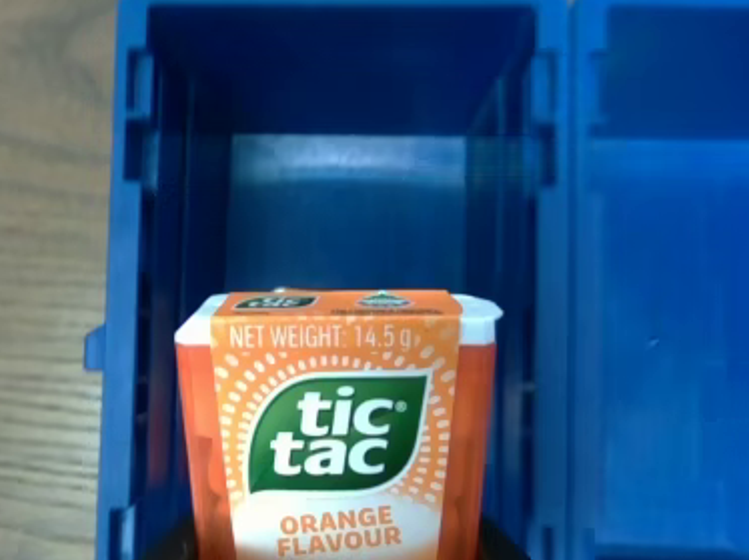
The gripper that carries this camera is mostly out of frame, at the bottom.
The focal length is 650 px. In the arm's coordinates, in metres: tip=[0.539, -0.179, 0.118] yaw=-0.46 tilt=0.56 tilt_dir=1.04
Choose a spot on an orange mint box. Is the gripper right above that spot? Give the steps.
Orange mint box: at (343, 461)
Spot straight below the gripper: (326, 553)
Offset right in the image ≈ 0.002 m
Offset up in the image ≈ 0.017 m
Image right, in the arm's axes = (cos(yaw), sin(yaw)) = (cos(-0.46), sin(-0.46)) = (0.896, -0.444)
Image up, in the arm's axes = (-sin(yaw), cos(yaw)) = (0.444, 0.896)
Move = offset right · image right + offset up · image up = 0.002 · (0.896, -0.444) + 0.017 · (0.444, 0.896) = (0.009, 0.014) m
Goal = tip + move = (0.539, -0.179) + (0.009, 0.014) = (0.548, -0.165) m
Length of the move = √(0.009² + 0.014²) = 0.017 m
Lined up (within 0.02 m)? 0.017 < 0.02, so yes
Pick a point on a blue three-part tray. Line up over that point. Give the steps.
Blue three-part tray: at (339, 35)
Spot straight below the gripper: (326, 553)
Offset right in the image ≈ 0.000 m
Offset up in the image ≈ 0.106 m
Image right, in the arm's axes = (cos(yaw), sin(yaw)) = (cos(-0.46), sin(-0.46)) = (0.896, -0.444)
Image up, in the arm's axes = (-sin(yaw), cos(yaw)) = (0.444, 0.896)
Move = offset right · image right + offset up · image up = 0.000 · (0.896, -0.444) + 0.106 · (0.444, 0.896) = (0.047, 0.095) m
Goal = tip + move = (0.539, -0.179) + (0.047, 0.095) = (0.586, -0.084) m
Length of the move = √(0.047² + 0.095²) = 0.106 m
Lined up before the move (within 0.02 m)? 0.106 ≥ 0.02, so no
